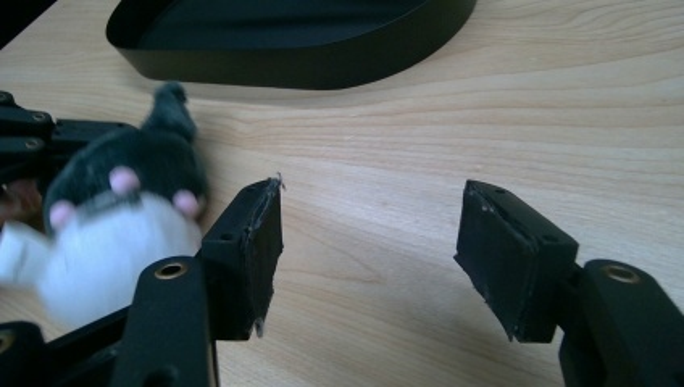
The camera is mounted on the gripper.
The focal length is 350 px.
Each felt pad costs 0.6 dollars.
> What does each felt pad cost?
Each felt pad costs 0.6 dollars.
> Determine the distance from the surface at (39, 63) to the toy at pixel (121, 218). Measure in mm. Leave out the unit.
379
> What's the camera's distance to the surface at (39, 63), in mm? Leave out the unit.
377
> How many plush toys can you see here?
One
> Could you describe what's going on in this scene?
A gripper with two dark jaws is held open above a light wooden surface. On the left is a dark and white plush toy with pink details, next to another dark mechanical part, and a black container with a rim sits at the top.
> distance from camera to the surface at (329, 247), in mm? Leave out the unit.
147
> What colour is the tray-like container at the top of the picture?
Black
